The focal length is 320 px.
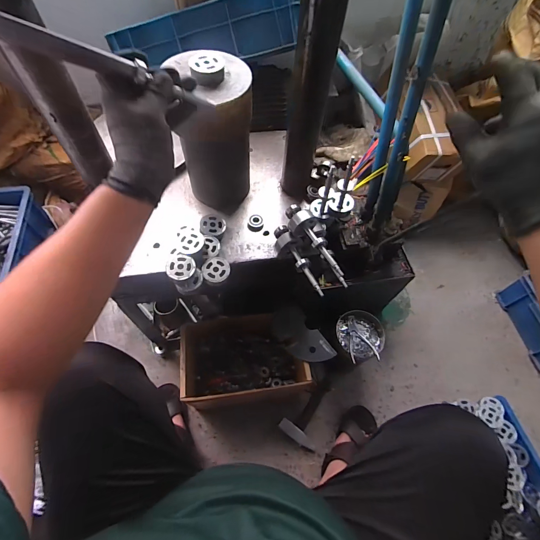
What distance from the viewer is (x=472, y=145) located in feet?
1.04

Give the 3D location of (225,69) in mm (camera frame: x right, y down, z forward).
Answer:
(-72, -322, 508)

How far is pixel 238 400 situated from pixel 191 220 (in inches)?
21.68

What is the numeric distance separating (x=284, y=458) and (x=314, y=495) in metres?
0.47

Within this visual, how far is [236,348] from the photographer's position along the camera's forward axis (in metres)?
0.93

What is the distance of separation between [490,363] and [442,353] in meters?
0.16

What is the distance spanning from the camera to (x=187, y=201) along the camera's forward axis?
70.5 cm

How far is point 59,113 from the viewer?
19.06 inches

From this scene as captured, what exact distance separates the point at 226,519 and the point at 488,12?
157.1cm

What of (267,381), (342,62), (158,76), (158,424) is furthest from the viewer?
(267,381)

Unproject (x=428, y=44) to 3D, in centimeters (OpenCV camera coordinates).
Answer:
(23.6, -33.6, 46.9)

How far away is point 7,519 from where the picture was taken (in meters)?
0.22

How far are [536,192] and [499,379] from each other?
982 millimetres

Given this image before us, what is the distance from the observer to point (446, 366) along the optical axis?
3.382 feet

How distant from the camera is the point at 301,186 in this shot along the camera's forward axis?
0.71 m

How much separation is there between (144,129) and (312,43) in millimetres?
292

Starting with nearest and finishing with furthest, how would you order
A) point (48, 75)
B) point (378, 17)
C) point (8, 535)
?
1. point (8, 535)
2. point (48, 75)
3. point (378, 17)

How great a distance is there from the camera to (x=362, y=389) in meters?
0.98

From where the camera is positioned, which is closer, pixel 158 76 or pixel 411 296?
pixel 158 76

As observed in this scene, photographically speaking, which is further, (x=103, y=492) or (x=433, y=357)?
(x=433, y=357)

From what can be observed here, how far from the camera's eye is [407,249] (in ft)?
4.04

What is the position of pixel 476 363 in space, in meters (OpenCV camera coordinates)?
(0.686, 0.311, 1.052)

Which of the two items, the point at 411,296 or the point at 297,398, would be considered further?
the point at 411,296
